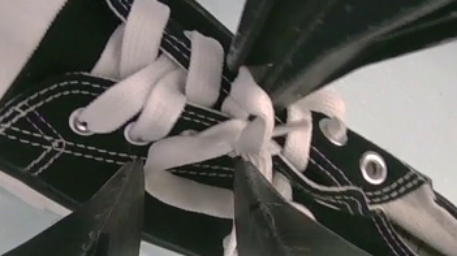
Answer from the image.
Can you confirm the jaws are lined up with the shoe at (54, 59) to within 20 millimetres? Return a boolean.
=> False
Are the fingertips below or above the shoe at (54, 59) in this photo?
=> Below
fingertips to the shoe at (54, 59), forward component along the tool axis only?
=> 2.4 centimetres
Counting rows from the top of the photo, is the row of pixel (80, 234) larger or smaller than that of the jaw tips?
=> Larger
